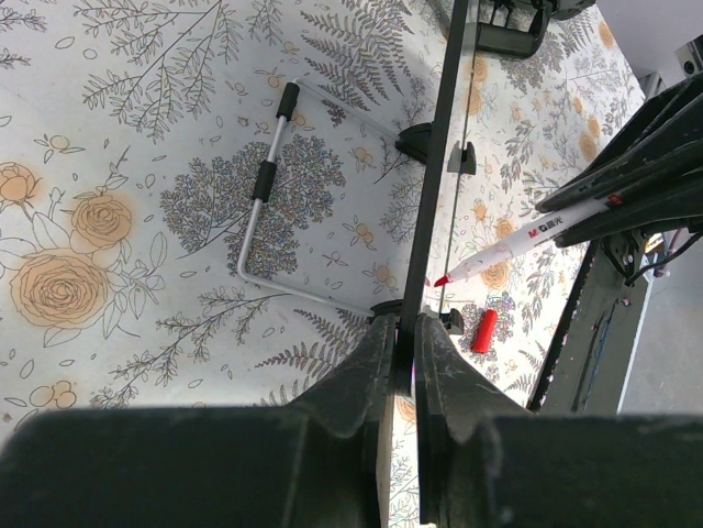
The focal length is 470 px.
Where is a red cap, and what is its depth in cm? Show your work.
Position in the image: (488, 323)
Opposite edges: (478, 353), (492, 310)
Apparent size = sqrt((492 - 478)^2 + (353 - 310)^2) = 45 px
True size ≈ 4.1 cm
Depth = focal length * true size / apparent size = 470 * 4.1 / 45 = 42.8 cm
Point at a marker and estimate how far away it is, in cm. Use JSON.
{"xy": [549, 226], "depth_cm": 19.7}
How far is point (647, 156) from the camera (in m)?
0.174
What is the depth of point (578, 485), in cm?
3.1
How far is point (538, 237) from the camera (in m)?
0.198
